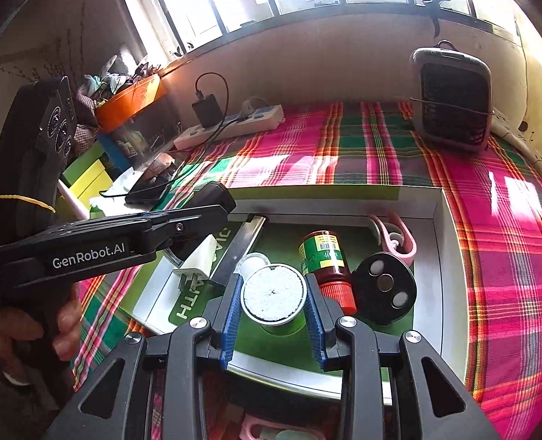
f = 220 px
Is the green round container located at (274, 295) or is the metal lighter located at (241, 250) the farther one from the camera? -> the metal lighter
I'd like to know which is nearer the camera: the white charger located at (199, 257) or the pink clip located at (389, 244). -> the pink clip
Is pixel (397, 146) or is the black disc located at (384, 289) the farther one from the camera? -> pixel (397, 146)
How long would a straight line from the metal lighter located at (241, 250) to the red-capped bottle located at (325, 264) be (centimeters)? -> 8.1 cm
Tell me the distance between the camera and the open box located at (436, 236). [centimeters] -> 14.3 cm
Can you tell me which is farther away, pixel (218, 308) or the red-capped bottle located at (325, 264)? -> the red-capped bottle located at (325, 264)
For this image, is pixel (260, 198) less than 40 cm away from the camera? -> yes
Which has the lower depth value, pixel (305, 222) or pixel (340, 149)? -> pixel (305, 222)
